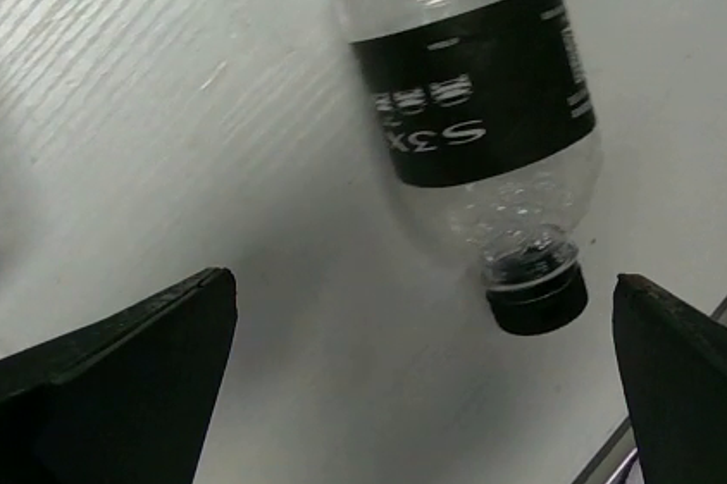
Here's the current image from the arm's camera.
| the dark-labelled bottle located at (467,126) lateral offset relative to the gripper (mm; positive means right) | 11 |
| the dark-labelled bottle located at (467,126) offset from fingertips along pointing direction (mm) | 44 |
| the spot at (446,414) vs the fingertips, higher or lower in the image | lower |
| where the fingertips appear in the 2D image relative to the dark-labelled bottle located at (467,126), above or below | below |
